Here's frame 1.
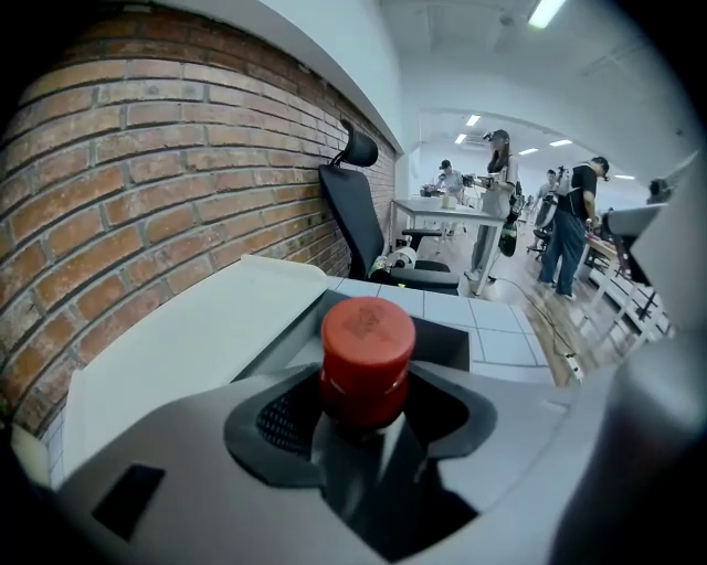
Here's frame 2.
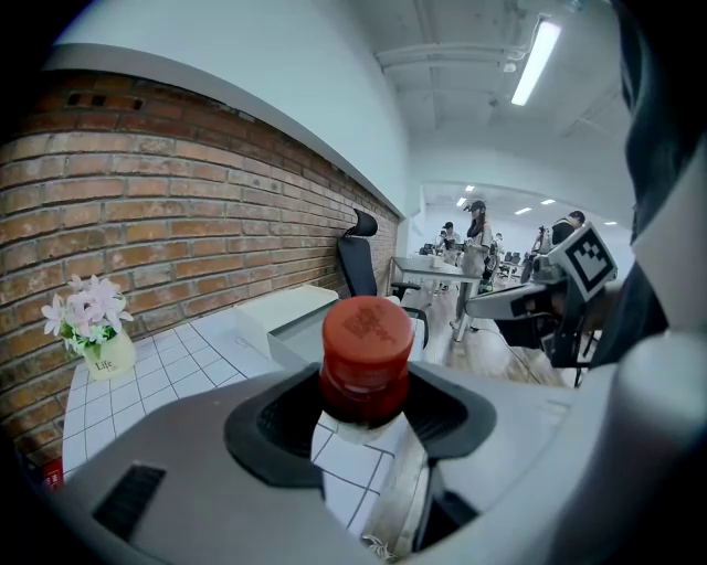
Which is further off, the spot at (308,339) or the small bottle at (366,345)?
The spot at (308,339), I'd say.

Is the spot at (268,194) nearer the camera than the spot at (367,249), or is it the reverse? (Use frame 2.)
It's the spot at (268,194).

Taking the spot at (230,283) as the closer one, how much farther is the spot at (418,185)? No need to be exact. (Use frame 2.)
77 in, approximately.

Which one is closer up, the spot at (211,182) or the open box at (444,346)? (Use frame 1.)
The open box at (444,346) is nearer the lens.

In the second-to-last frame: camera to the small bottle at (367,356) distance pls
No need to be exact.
Somewhere near 2 in.

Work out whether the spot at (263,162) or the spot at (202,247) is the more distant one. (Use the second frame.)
The spot at (263,162), by depth.

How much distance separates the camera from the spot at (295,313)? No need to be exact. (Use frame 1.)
That's 5 in.

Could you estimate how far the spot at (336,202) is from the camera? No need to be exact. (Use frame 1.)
Around 22 in.

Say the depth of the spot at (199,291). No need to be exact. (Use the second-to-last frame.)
Roughly 5 in from the viewpoint.

